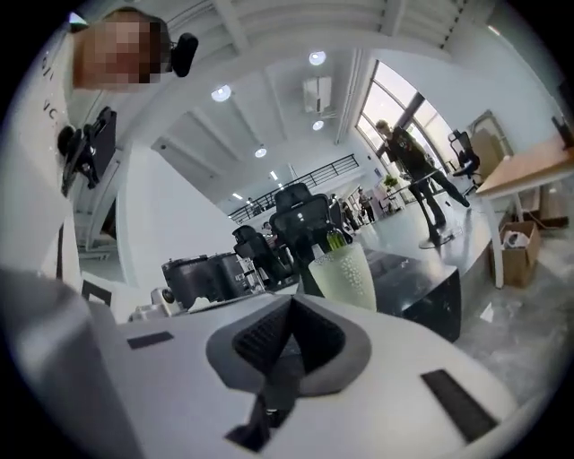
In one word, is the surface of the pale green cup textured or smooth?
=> Textured
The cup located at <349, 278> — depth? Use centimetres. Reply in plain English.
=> Depth: 14.7 cm.
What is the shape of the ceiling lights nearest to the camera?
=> They are round
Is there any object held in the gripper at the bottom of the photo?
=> No object is visibly held
